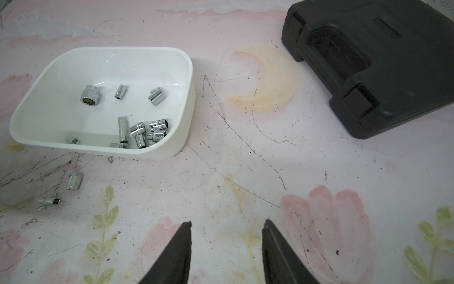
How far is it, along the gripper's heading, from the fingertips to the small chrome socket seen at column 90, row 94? Looks like 228 millimetres.
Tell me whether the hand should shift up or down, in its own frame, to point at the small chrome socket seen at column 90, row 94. Go up.
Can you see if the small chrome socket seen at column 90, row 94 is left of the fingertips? Yes.
